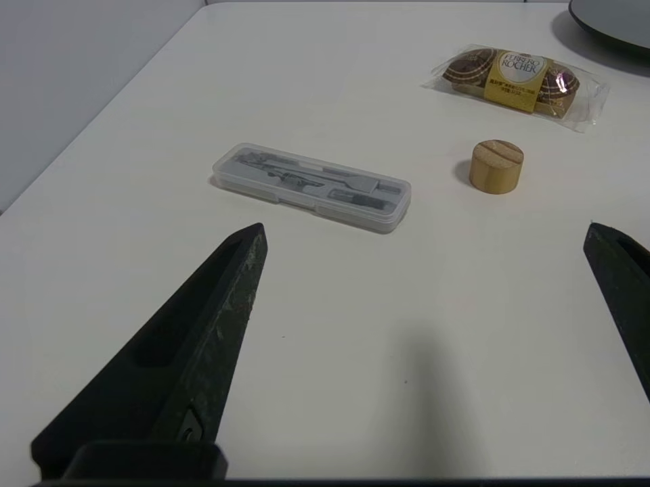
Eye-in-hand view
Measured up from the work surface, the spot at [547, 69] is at 3.0 cm.
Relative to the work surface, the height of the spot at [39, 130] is 2.2 cm.
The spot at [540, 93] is 1.7 cm above the work surface.
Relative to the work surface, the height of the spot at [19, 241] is 0.0 cm.
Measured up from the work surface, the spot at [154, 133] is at 0.0 cm.
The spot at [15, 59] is 6.4 cm above the work surface.
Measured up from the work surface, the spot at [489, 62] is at 2.7 cm.
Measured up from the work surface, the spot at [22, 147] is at 2.1 cm.
